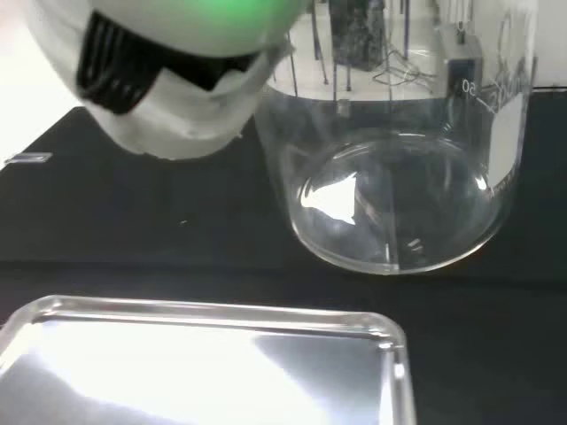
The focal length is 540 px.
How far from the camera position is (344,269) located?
0.391m

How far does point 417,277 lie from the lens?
0.379m

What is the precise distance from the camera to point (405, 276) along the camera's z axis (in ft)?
1.251

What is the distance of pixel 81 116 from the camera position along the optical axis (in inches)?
25.94
